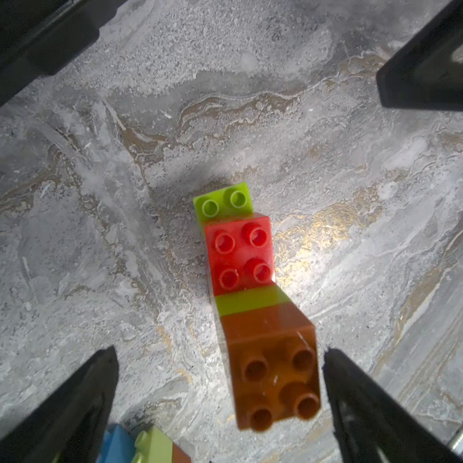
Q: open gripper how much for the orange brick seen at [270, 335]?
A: My estimate is 29 mm.
